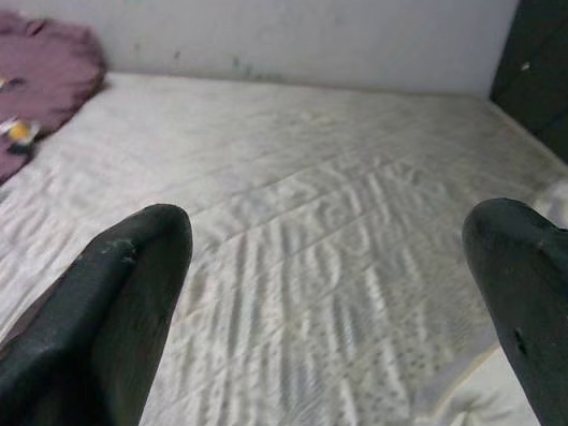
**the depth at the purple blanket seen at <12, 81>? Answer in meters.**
1.142 m

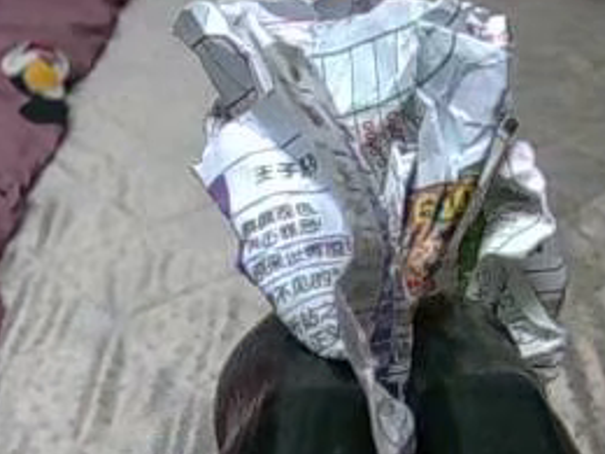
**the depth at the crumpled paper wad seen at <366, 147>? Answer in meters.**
0.090 m

